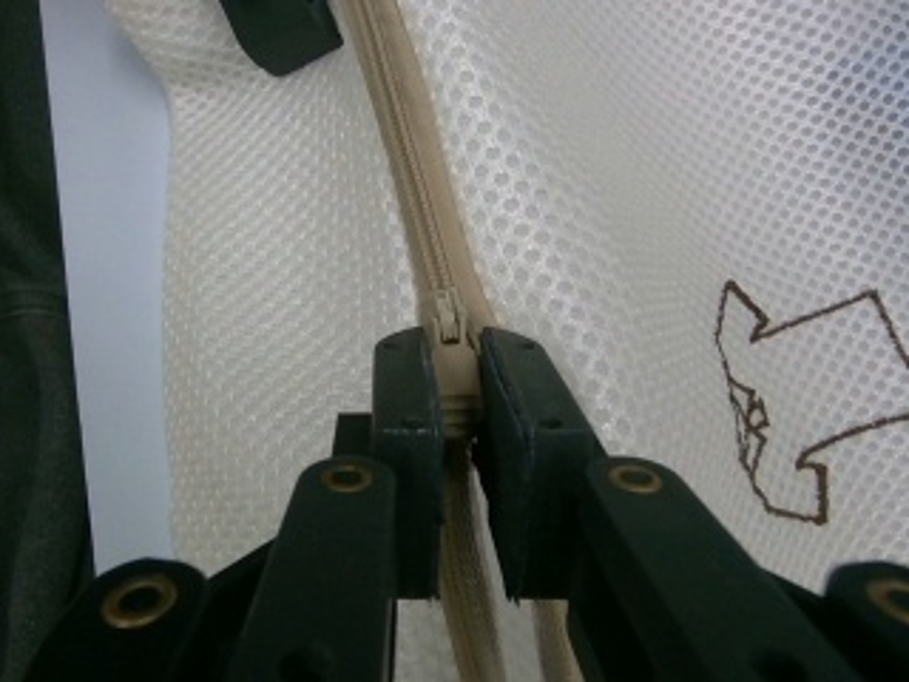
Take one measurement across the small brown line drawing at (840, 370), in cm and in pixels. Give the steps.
Physical size ≈ 4.9 cm
Edges: (736, 423), (899, 341)
Size in pixels = √((899 − 736)² + (423 − 341)²) = 182 px
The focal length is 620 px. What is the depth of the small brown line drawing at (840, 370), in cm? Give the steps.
Distance = focal length × physical size ÷ size in pixels = 620 × 4.9 ÷ 182 = 16.7 cm
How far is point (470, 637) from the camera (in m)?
0.092
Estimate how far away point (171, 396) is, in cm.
14.1
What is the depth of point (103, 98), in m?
0.161
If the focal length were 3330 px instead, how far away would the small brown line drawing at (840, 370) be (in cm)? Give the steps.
Distance = focal length × physical size ÷ size in pixels = 3330 × 4.9 ÷ 182 = 89.7 cm
